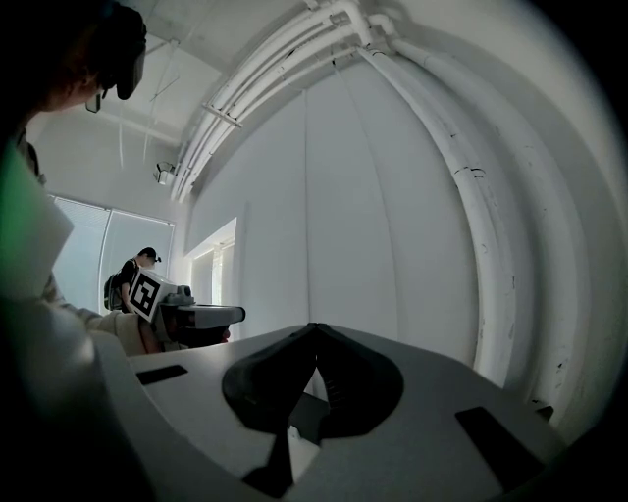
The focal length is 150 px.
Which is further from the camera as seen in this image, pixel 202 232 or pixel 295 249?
pixel 202 232

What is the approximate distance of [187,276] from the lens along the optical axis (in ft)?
6.630

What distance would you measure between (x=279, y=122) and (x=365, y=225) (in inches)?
43.78

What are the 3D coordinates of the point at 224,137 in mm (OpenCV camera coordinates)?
(-949, -1163, 1149)

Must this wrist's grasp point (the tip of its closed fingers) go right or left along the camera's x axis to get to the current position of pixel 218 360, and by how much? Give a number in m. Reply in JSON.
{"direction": "left", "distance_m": 0.037}

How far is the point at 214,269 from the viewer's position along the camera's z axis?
4.592 feet

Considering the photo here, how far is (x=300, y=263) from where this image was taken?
571 millimetres

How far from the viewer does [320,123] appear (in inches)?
25.53

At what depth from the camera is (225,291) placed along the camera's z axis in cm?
118.9

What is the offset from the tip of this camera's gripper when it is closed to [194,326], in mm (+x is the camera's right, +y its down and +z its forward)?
(-185, 65, 72)

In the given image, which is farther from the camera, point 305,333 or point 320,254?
point 320,254

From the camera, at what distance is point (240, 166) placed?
1110mm

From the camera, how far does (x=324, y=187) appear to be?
0.565 m

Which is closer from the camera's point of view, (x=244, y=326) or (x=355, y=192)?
(x=355, y=192)

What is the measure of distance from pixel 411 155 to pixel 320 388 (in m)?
0.884

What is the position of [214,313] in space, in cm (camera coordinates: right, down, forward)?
(-16.0, 9.8, 19.4)

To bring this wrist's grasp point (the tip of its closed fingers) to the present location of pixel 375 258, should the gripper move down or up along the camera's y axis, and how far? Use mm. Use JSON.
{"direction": "up", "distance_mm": 31}

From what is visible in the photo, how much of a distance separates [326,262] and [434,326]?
14.88 inches

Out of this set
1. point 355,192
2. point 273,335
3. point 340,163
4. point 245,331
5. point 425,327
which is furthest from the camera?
point 245,331

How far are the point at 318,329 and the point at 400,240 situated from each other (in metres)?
0.378

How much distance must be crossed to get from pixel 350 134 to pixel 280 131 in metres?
0.622

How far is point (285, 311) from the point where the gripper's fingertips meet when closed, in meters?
0.525

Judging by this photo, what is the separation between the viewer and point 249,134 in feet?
3.970

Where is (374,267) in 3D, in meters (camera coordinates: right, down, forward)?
(0.169, 0.048, 0.417)

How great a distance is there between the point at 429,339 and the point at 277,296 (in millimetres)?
564

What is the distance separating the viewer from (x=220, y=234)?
1186mm

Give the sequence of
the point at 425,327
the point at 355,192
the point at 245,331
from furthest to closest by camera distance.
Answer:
the point at 245,331
the point at 355,192
the point at 425,327
